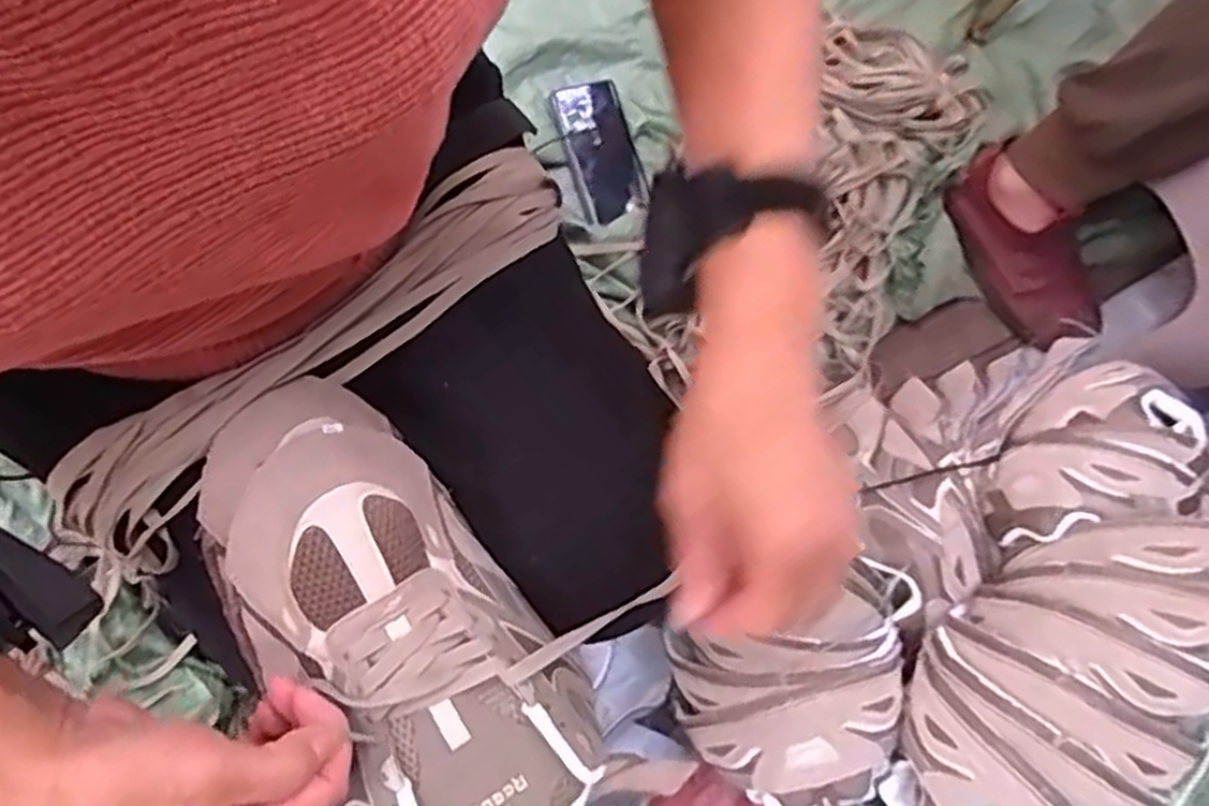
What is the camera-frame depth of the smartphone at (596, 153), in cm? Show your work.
Opposite edges: (576, 84), (620, 218)
Actual size across the view ≈ 15.2 cm
Size in the image = √((620 - 576)² + (218 - 84)²) = 141 px
Focal length ≈ 850 px
Depth = focal length · actual size / size in the image = 850 · 15.2 / 141 = 91.6 cm
